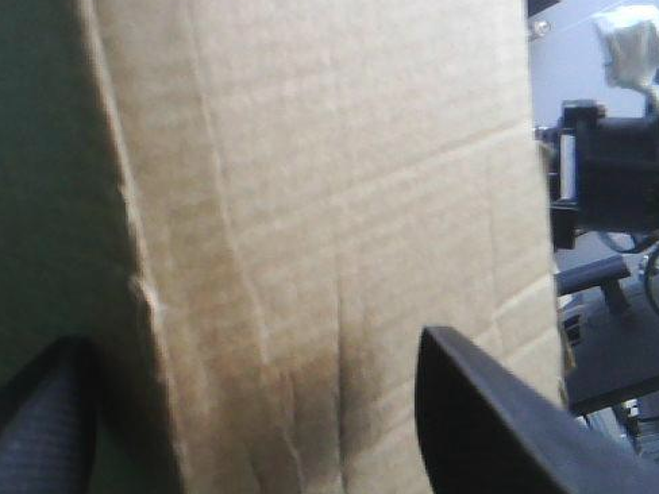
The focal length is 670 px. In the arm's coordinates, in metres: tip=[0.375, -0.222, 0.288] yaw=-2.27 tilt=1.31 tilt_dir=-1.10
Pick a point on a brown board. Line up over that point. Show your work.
Brown board: pixel (335, 116)
Spot straight below the gripper: (257, 379)
Error right in the image ≈ -0.014 m (measured in the arm's xy plane; from this camera angle, the point appears right of the landing spot)
Error up in the image ≈ 0.038 m
Image right, in the arm's axes = (cos(yaw), sin(yaw)) = (cos(-2.27), sin(-2.27)) = (-0.644, -0.765)
Image up, in the arm's axes = (-sin(yaw), cos(yaw)) = (0.765, -0.644)
Move = error right × image right + error up × image up = -0.014 × (-0.644, -0.765) + 0.038 × (0.765, -0.644) = (0.038, -0.014) m
Target = tip + move = (0.375, -0.222) + (0.038, -0.014) = (0.413, -0.236) m
Distance to move = √(0.038² + (-0.014)²) = 0.040 m
Lined up before the move (within 0.02 m)? 0.040 ≥ 0.02, so no
